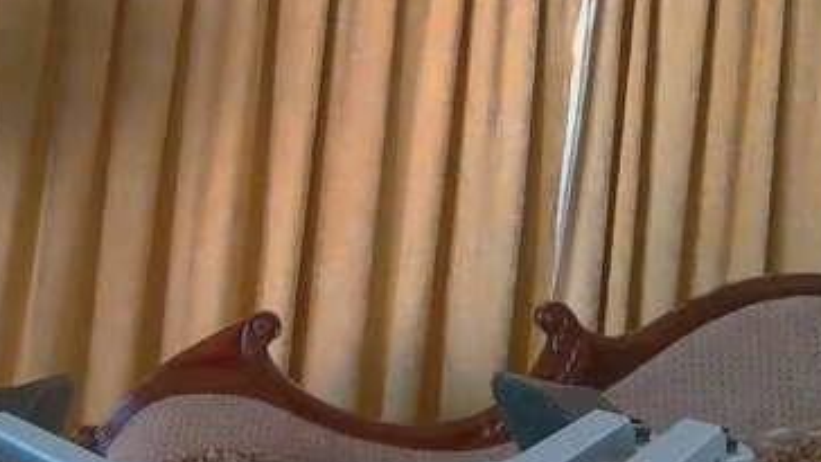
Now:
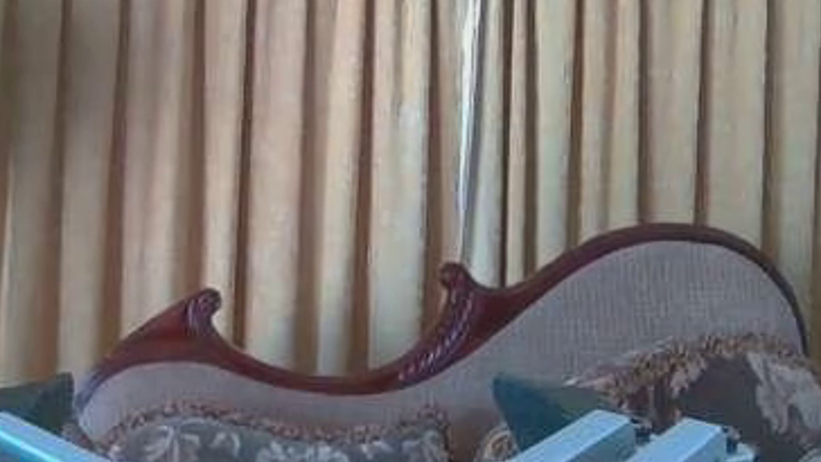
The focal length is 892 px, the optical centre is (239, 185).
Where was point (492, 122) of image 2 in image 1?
[602, 140]
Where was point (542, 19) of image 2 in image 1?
[667, 24]
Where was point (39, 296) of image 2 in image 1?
[74, 300]
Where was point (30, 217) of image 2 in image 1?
[70, 212]
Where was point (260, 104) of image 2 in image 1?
[336, 102]
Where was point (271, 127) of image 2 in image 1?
[347, 129]
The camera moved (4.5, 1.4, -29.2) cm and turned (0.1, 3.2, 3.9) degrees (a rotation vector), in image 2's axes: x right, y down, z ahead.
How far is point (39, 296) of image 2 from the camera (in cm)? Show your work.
Same point in image 1: (74, 300)
Lens distortion: small
Corrected for the turn = (74, 300) rotated by (-0.1, -3.2, -3.9) degrees = (30, 316)
Parallax in y = 316 - 296 = 20 px
Pixels from centre = 316 - 185 = 131 px
Depth = (focal length * move down - pixels from centre * move ahead) / parallax = (892 * 1.4 - 131 * (-29.2)) / 20 = (1248.8 - (-3825.2)) / 20 = 5074 / 20 = 253.7 cm
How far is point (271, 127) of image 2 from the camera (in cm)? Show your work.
Same point in image 1: (347, 129)
Lens distortion: small
Corrected for the turn = (347, 129) rotated by (-0.1, -3.2, -3.9) degrees = (293, 125)
Parallax in x = 293 - 271 = 22 px
Pixels from centre = 293 - 239 = 54 px
Depth = (focal length * move right - pixels from centre * move ahead) / parallax = (892 * 4.5 - 54 * (-29.2)) / 22 = (4014 - (-1576.8)) / 22 = 5590.8 / 22 = 254.1 cm
